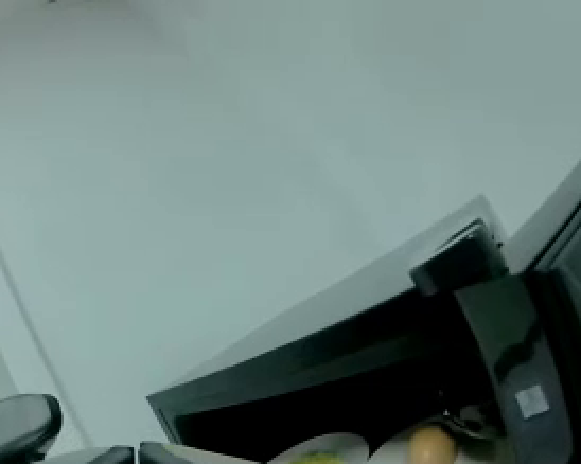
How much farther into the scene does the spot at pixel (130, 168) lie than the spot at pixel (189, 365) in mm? approximately 177 millimeters
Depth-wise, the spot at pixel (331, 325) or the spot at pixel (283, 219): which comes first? the spot at pixel (331, 325)
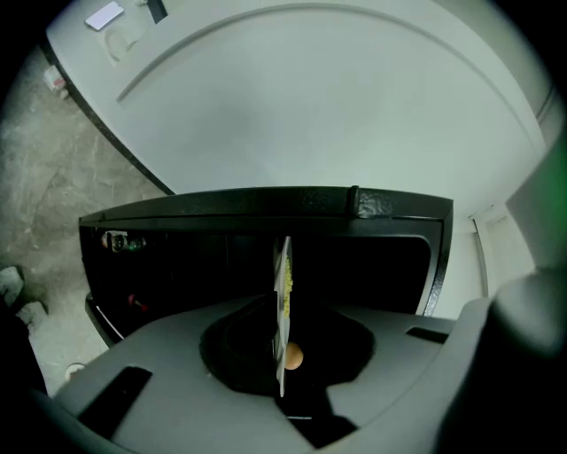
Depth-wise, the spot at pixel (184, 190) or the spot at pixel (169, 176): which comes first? the spot at pixel (169, 176)
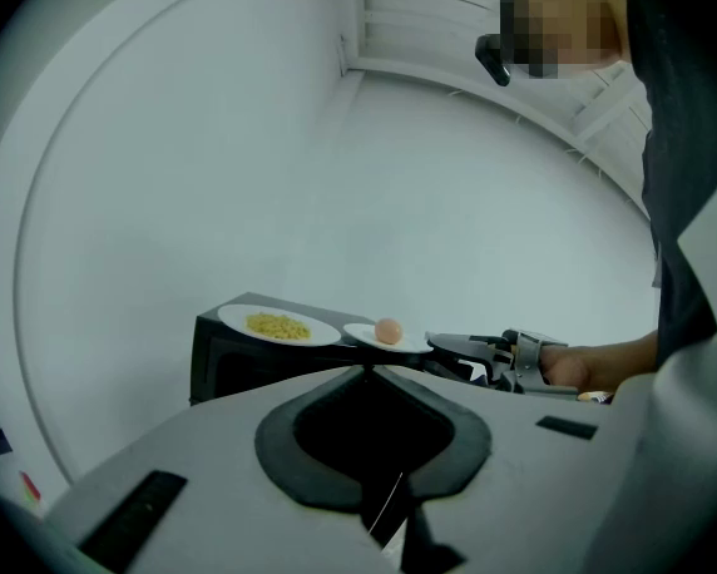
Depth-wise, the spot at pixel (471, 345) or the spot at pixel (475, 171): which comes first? the spot at pixel (471, 345)
